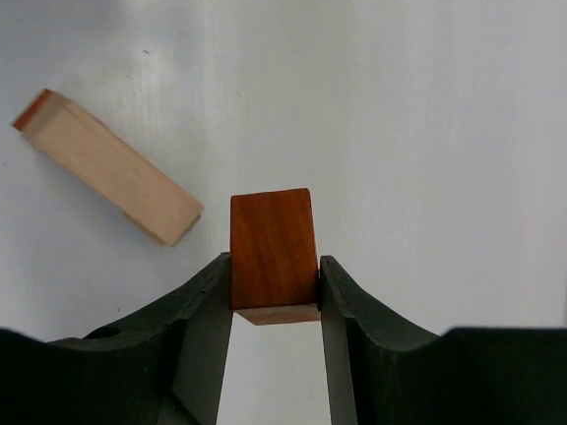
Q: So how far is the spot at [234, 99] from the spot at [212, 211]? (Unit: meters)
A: Somewhere around 0.089 meters.
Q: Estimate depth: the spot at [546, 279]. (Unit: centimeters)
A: Roughly 49.9 centimeters.
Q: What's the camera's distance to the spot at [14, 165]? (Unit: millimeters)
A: About 251 millimeters from the camera.
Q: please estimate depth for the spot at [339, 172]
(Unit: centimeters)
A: Its depth is about 34.8 centimeters.
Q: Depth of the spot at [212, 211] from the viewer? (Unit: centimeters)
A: Roughly 30.7 centimeters from the viewpoint.
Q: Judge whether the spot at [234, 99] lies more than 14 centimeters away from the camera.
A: Yes.
